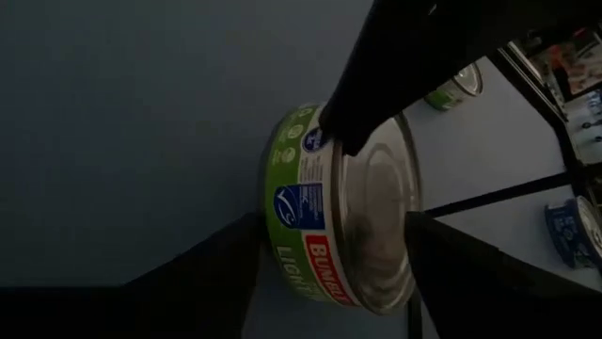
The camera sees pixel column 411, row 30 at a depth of 7.1 centimetres.
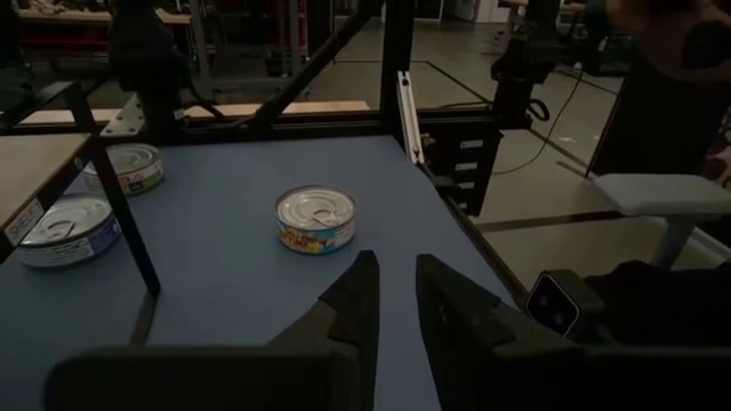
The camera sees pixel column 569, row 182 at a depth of 230.0 centimetres.
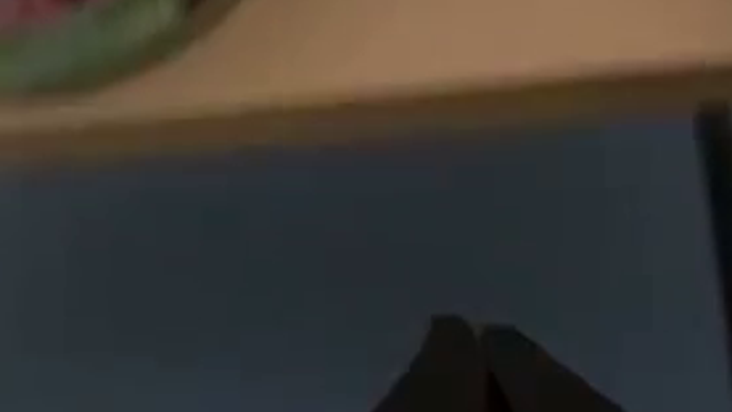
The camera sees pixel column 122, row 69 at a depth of 16.9 centimetres.
